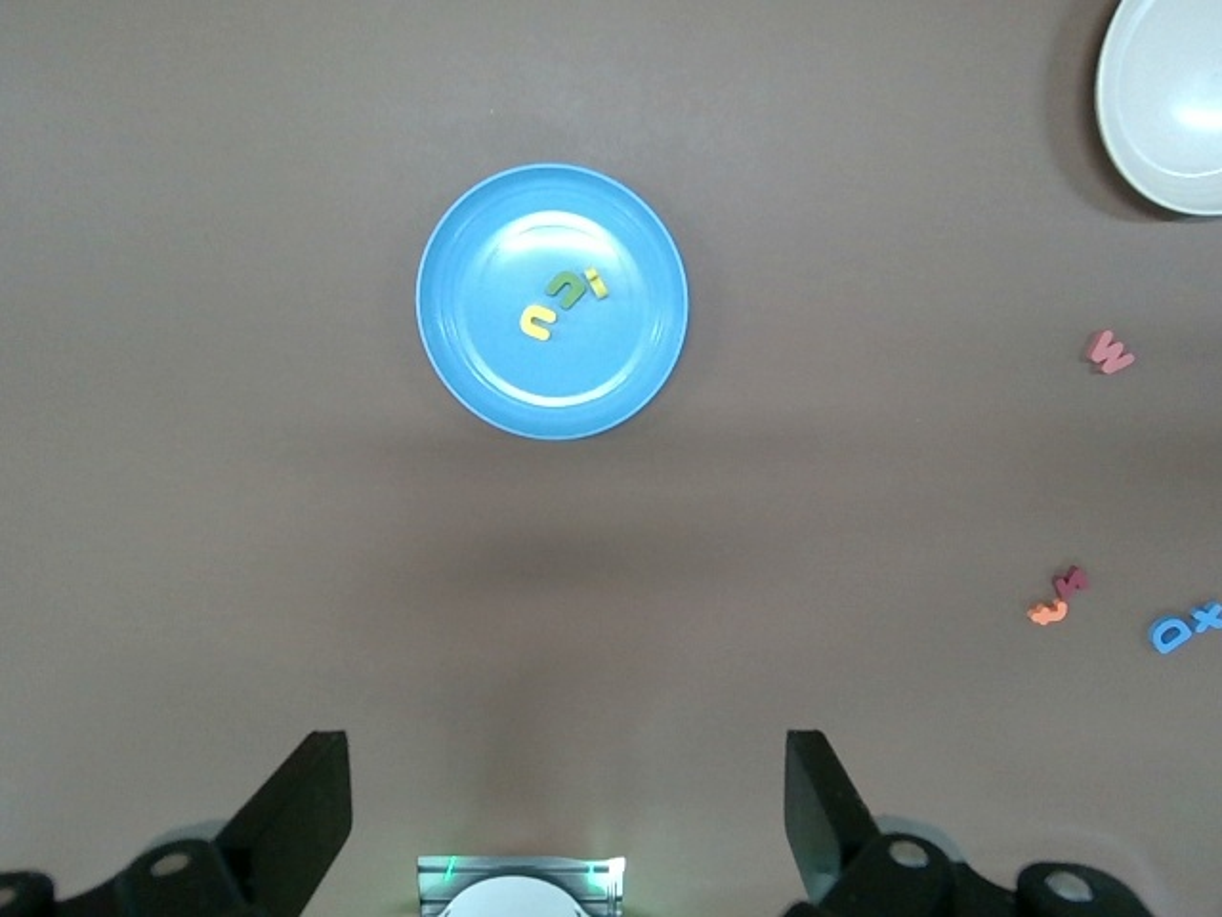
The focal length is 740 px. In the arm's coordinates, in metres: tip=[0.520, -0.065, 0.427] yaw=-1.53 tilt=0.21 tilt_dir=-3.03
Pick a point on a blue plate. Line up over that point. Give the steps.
Blue plate: pixel (554, 281)
Spot straight below the gripper: (593, 386)
Offset right in the picture ≈ -0.026 m
Offset up in the picture ≈ 0.079 m
Picture right, in the arm's axes = (cos(yaw), sin(yaw)) = (cos(-1.53), sin(-1.53)) = (0.041, -0.999)
Picture up, in the arm's axes = (-sin(yaw), cos(yaw)) = (0.999, 0.041)
Move = offset right · picture right + offset up · picture up = -0.026 · (0.041, -0.999) + 0.079 · (0.999, 0.041) = (0.078, 0.029) m
Goal = tip + move = (0.520, -0.065) + (0.078, 0.029) = (0.598, -0.036) m
Distance to move = √(0.078² + 0.029²) = 0.083 m
Already lined up (within 0.02 m)? 0.083 ≥ 0.02, so no
